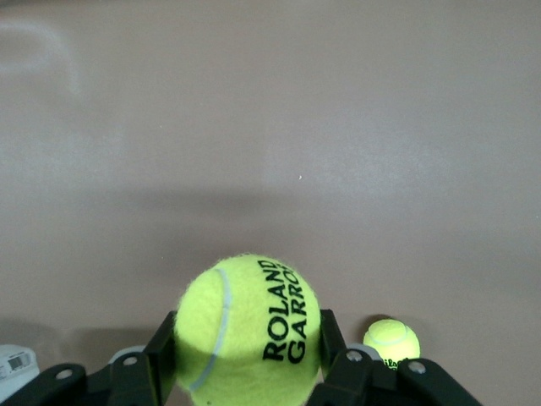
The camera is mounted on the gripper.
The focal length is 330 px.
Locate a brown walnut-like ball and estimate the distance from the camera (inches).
I can't answer that: there isn't a brown walnut-like ball in the photo.

If I drew a straight line from the surface at [413, 371] to the tennis ball @ [250, 326], how long would it be? [inches]
The distance separating the surface at [413, 371] and the tennis ball @ [250, 326] is roughly 2.2 inches.

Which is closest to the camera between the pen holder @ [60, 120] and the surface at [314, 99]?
I can't answer that: there isn't a pen holder in the photo.

